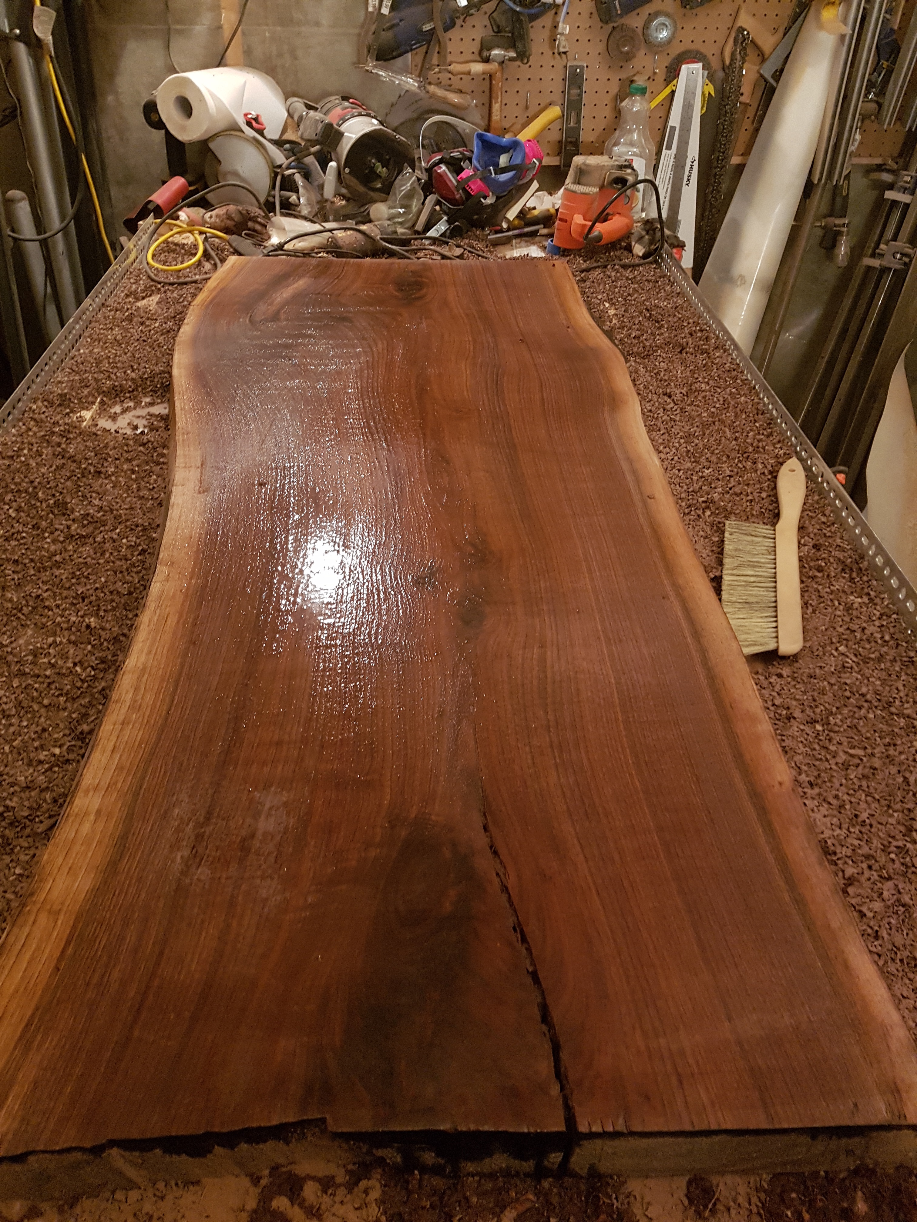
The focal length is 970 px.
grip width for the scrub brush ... 0.10 meters
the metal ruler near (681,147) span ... 0.40 meters
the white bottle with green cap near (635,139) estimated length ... 0.33 meters
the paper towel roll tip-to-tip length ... 0.27 meters
